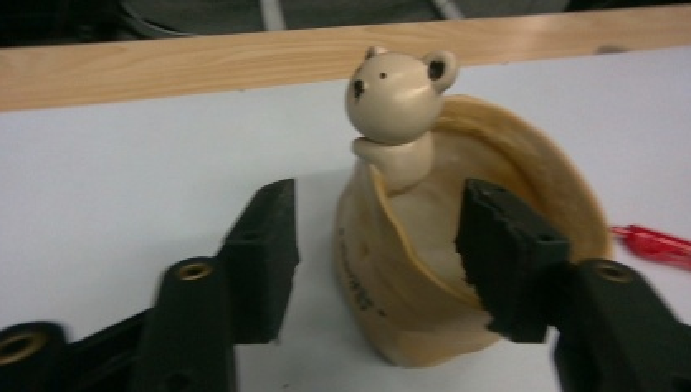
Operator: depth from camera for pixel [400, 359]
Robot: 5.4 in
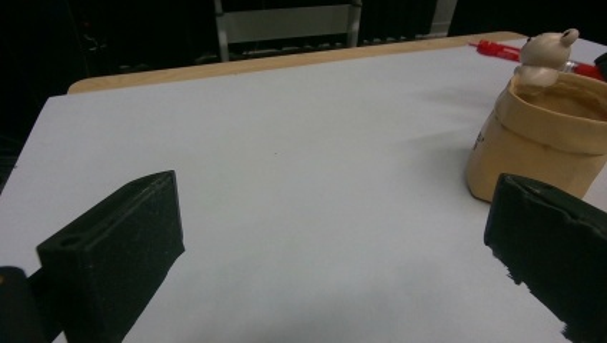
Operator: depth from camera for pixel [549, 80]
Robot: 8.0 in
